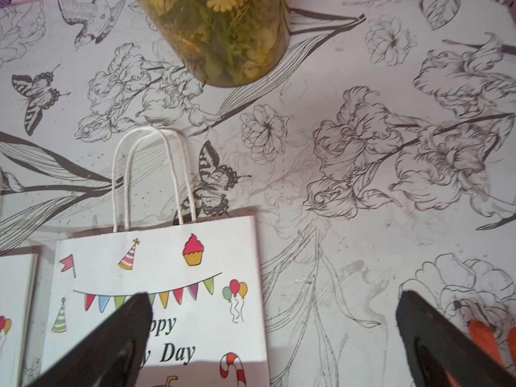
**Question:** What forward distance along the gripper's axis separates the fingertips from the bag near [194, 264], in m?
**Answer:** 0.122 m

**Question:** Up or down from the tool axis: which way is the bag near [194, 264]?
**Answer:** down

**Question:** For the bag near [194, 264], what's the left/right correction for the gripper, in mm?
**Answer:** left by 80 mm

